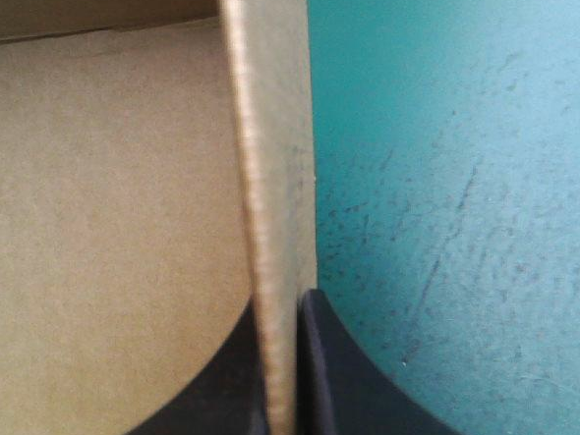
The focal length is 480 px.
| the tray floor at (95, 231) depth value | 18.9 cm |
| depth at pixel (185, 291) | 18.7 cm |
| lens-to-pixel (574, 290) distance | 23.0 cm |
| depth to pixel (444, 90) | 29.4 cm |
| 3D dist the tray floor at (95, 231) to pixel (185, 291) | 4.2 cm |
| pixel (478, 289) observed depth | 24.4 cm |
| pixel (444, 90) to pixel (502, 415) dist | 18.0 cm |
